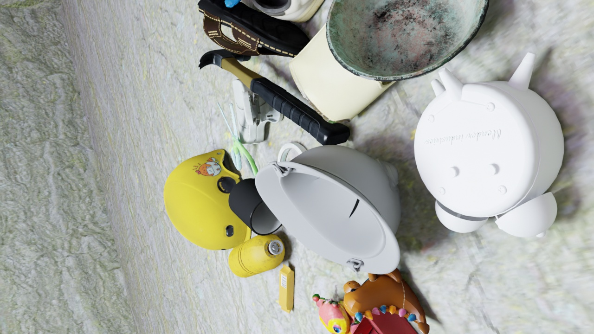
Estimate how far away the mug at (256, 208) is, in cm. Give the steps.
Endpoints: (240, 180), (272, 233)
Actual span: about 11.4 cm
Span in pixels = sqrt((272 - 240)^2 + (233 - 180)^2) = 62 px
Focal length: about 430 px
Depth = focal length * actual span / span in pixels = 430 * 11.4 / 62 = 79.1 cm
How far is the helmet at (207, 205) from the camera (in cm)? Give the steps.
Endpoints: (214, 150), (214, 250)
Actual span: about 22.5 cm
Span in pixels = 250 - 150 = 100 px
Depth = focal length * actual span / span in pixels = 430 * 22.5 / 100 = 96.8 cm
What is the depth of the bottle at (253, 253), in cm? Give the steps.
Endpoints: (228, 264), (284, 246)
Actual span: about 11.3 cm
Span in pixels = sqrt((284 - 228)^2 + (264 - 246)^2) = 59 px
Depth = focal length * actual span / span in pixels = 430 * 11.3 / 59 = 82.4 cm
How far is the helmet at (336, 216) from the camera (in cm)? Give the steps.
Endpoints: (256, 188), (398, 188)
Actual span: about 18.5 cm
Span in pixels = 398 - 256 = 142 px
Depth = focal length * actual span / span in pixels = 430 * 18.5 / 142 = 56.0 cm
